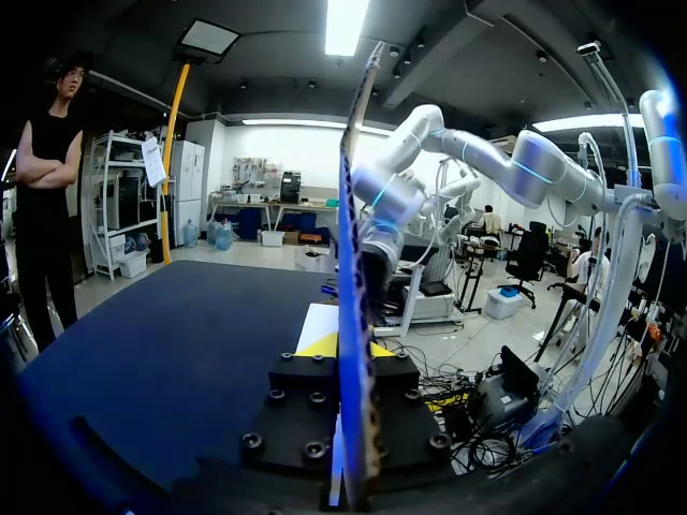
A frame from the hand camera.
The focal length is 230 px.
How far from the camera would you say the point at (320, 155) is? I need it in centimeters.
Approximately 457.5 centimeters.
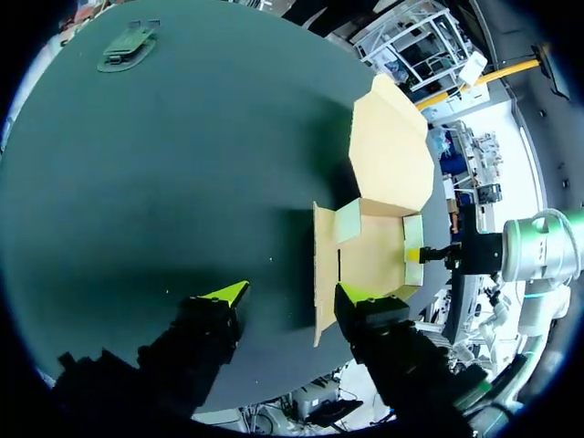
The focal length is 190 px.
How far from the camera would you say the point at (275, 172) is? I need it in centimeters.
Approximately 20.0 centimeters.
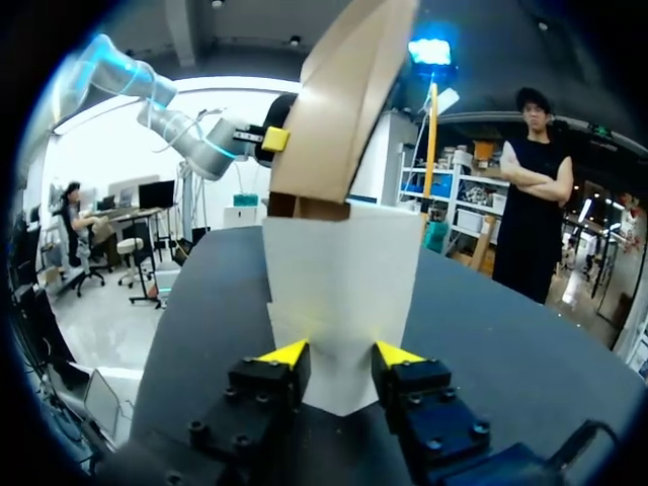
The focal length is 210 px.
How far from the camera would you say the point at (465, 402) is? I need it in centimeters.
Approximately 13.2 centimeters.
